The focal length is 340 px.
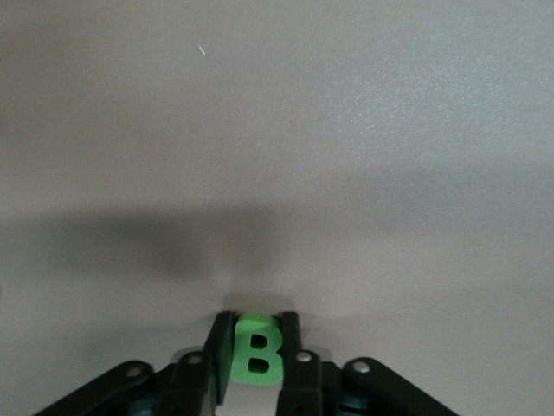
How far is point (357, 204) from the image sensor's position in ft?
0.48

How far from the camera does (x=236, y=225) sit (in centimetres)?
15.1

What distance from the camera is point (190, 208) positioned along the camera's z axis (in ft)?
0.50

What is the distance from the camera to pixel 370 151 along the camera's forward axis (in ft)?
0.47

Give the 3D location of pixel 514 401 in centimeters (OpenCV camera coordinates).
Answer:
(11.0, 9.0, 15.5)

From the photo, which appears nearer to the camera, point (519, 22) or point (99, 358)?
point (519, 22)

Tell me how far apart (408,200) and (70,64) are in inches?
6.29

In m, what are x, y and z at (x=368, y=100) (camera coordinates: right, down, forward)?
(0.038, -0.046, 0.142)

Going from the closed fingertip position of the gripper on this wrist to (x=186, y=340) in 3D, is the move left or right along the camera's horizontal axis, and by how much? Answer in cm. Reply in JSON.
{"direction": "left", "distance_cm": 3.3}

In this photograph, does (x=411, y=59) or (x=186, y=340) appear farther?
(x=186, y=340)

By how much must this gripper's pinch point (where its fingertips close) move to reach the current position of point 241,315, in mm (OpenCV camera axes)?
(-6, -11, -10)

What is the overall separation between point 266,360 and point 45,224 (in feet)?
0.39

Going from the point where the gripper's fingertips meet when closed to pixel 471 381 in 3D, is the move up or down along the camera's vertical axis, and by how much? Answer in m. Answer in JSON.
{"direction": "down", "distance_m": 0.021}

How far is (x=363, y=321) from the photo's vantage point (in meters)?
0.15

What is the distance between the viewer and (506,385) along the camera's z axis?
154 mm

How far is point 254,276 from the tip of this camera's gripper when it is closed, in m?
0.03

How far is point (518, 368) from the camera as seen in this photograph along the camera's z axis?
0.15m

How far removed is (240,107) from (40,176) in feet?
0.32

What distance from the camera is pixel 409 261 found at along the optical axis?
14.9cm

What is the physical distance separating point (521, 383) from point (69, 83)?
24.6cm

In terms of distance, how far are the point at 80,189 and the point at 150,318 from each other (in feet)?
0.22

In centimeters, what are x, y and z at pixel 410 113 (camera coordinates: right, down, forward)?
(5.6, -4.1, 14.2)

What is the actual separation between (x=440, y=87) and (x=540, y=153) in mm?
51

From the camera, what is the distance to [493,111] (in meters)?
0.14
